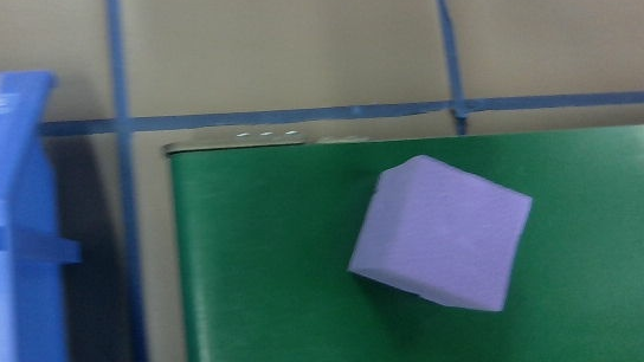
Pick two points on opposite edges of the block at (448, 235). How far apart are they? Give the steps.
Real size ≈ 8.1 cm
Edges: (368, 206), (513, 259)
Apparent size = √((513 − 368)² + (259 − 206)²) = 154 px
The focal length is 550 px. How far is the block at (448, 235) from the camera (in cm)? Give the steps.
Depth = focal length × real size / apparent size = 550 × 8.1 / 154 = 28.9 cm
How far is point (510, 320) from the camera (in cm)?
31.9
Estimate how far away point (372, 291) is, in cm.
31.2
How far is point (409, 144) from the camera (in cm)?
32.5
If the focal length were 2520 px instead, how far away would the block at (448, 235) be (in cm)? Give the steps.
Depth = focal length × real size / apparent size = 2520 × 8.1 / 154 = 132.5 cm
